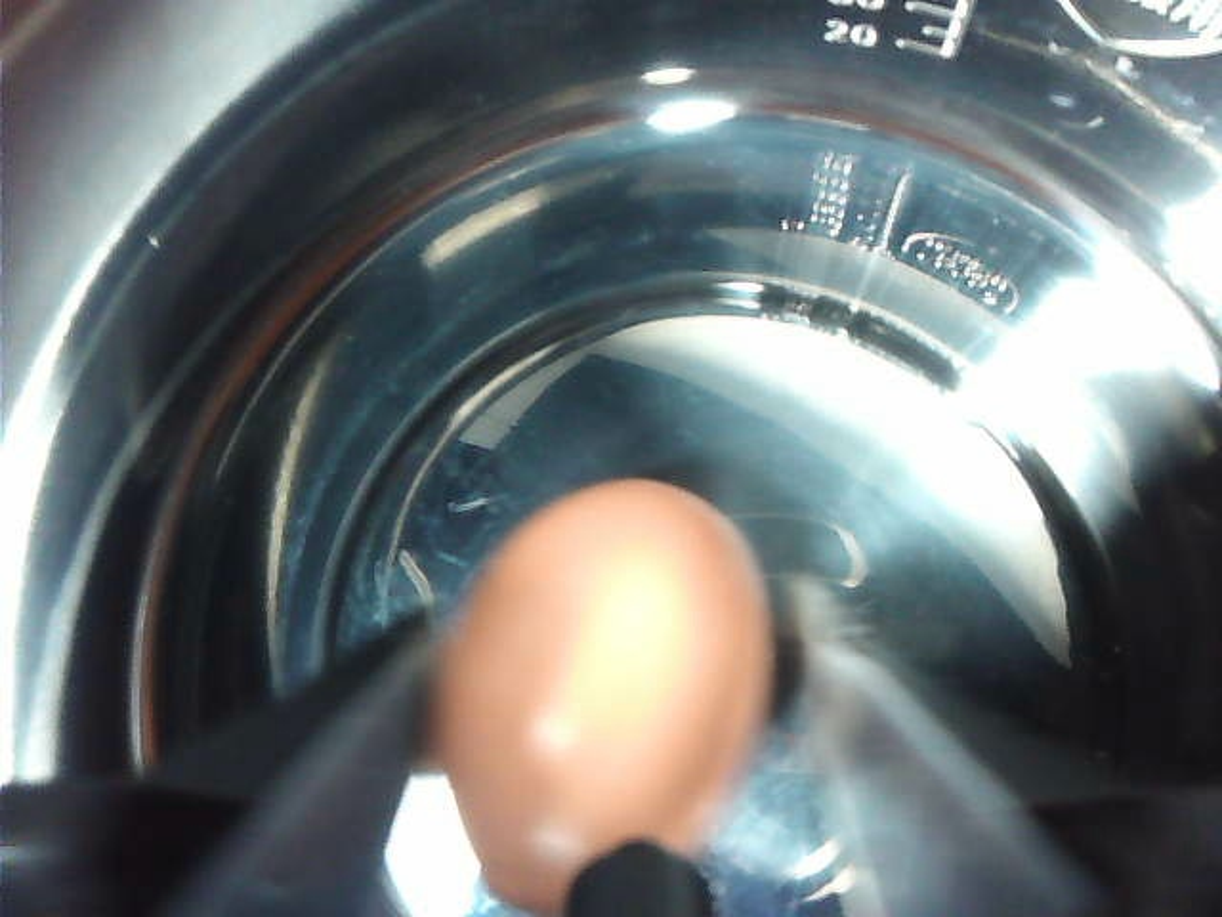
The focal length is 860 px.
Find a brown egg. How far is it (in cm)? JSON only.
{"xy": [602, 652], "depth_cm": 10.4}
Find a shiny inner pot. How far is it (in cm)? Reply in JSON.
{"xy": [289, 287], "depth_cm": 13.7}
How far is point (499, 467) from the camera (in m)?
0.177
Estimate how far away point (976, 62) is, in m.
0.109
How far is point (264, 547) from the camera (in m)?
0.152
